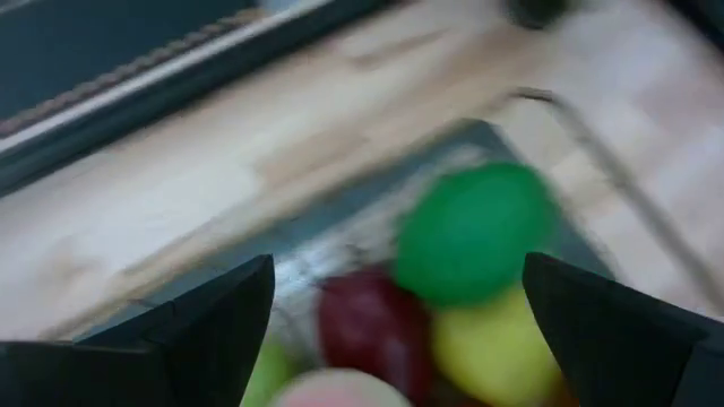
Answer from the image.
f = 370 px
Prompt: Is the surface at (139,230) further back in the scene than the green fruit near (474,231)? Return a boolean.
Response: true

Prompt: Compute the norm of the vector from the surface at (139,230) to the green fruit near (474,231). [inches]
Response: about 9.2 in

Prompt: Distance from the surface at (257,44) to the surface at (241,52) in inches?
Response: about 0.6 in

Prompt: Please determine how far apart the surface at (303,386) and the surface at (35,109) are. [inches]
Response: about 11.8 in

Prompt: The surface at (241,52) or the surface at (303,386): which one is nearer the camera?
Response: the surface at (303,386)

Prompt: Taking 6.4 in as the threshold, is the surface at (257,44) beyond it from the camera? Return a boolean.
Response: true

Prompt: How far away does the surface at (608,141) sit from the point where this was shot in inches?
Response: about 11.7 in

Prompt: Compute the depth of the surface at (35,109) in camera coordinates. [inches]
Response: about 10.9 in

